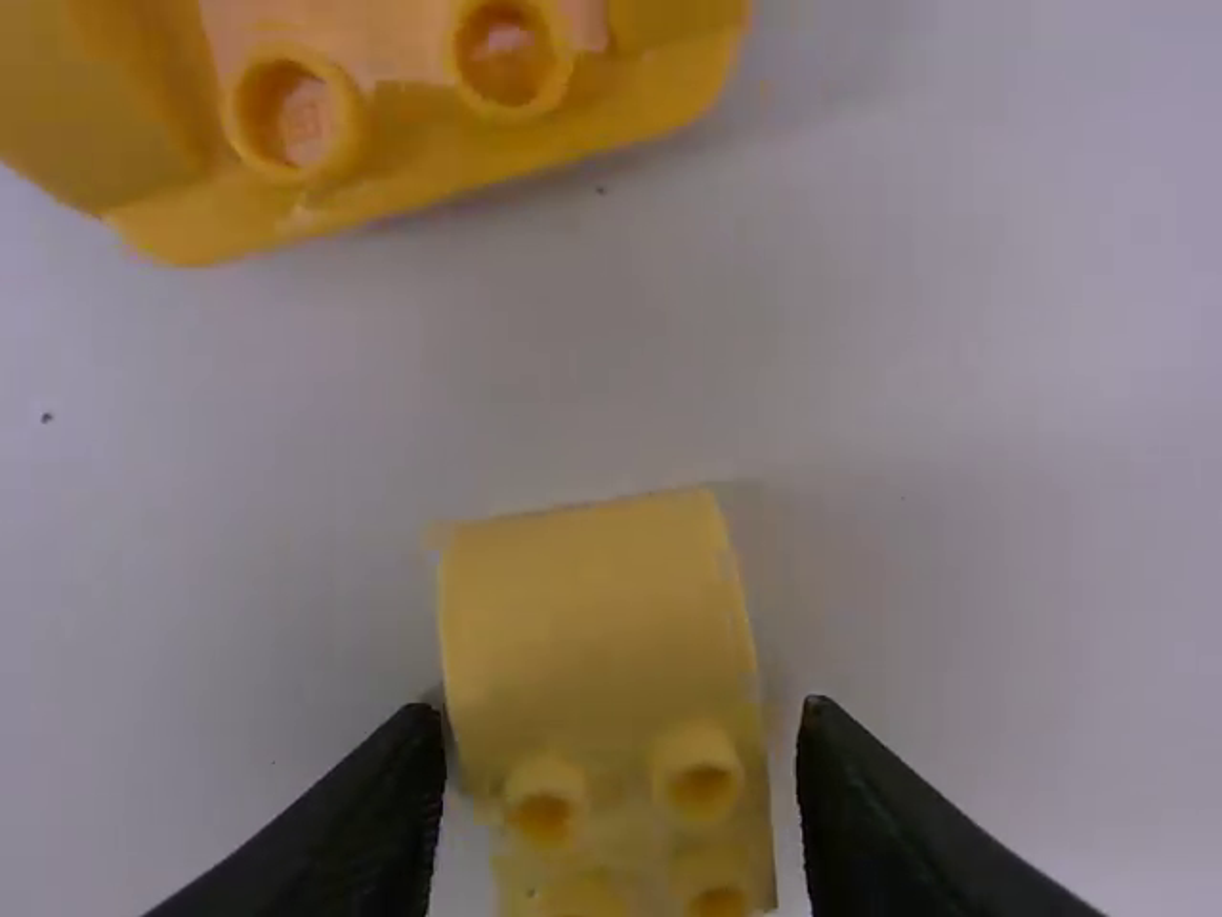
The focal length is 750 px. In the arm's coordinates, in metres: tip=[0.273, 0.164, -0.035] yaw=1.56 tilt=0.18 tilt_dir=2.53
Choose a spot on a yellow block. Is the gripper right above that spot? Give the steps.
Yellow block: at (602, 619)
Where the gripper would land: (618, 742)
Gap right in the picture ≈ -0.002 m
Gap up in the picture ≈ 0.023 m
Picture right, in the arm's axes = (cos(yaw), sin(yaw)) = (cos(1.56), sin(1.56)) = (0.011, 1.000)
Picture up, in the arm's axes = (-sin(yaw), cos(yaw)) = (-1.000, 0.011)
Move = gap right × picture right + gap up × picture up = -0.002 × (0.011, 1.000) + 0.023 × (-1.000, 0.011) = (-0.023, -0.002) m
Target = tip + move = (0.273, 0.164) + (-0.023, -0.002) = (0.250, 0.162) m
Distance to move = √((-0.023)² + (-0.002)²) = 0.023 m
Lined up (within 0.02 m)? 0.023 ≥ 0.02, so no
